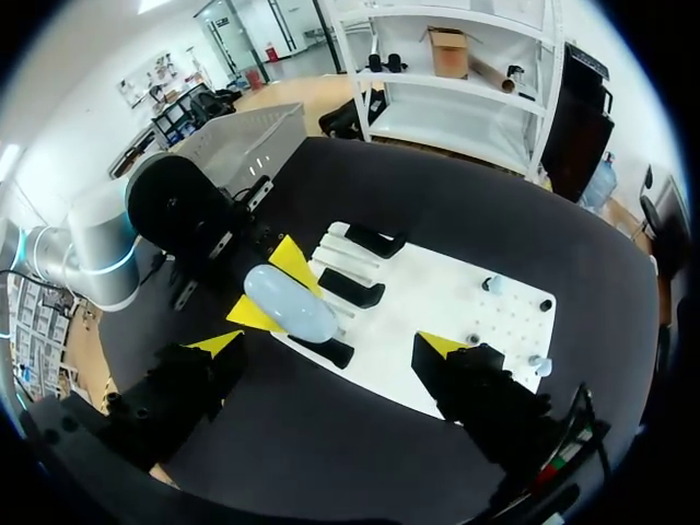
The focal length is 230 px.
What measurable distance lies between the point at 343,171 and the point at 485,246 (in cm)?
23.3

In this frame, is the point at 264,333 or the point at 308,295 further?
the point at 264,333

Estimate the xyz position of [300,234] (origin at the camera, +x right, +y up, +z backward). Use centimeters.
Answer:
(-4.8, 2.7, -30.2)

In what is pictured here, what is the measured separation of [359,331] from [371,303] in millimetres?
40

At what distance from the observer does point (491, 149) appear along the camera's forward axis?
3.592ft

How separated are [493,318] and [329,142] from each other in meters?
0.389

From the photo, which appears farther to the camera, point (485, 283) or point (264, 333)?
point (264, 333)

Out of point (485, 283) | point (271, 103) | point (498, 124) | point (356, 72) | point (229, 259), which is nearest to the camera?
point (229, 259)

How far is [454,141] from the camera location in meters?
1.191

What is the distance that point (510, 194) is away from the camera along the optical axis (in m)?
0.254

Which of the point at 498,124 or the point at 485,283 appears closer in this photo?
the point at 485,283

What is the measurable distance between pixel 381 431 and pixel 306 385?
0.088 m

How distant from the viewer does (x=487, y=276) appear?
0.210m

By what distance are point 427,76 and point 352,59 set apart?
0.444 meters

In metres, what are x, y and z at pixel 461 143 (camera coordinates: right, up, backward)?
(0.777, 0.695, -1.173)

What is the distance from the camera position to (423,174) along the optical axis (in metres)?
0.306

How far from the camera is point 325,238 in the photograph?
0.283m

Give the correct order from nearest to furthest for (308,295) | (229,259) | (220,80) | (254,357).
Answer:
(308,295) < (229,259) < (254,357) < (220,80)

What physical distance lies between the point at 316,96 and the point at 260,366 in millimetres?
2891

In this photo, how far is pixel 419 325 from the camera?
0.677ft

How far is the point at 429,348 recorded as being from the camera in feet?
0.288

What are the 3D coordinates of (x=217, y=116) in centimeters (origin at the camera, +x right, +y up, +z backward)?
(-127.6, 148.5, -191.0)

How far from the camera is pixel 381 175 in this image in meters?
0.323
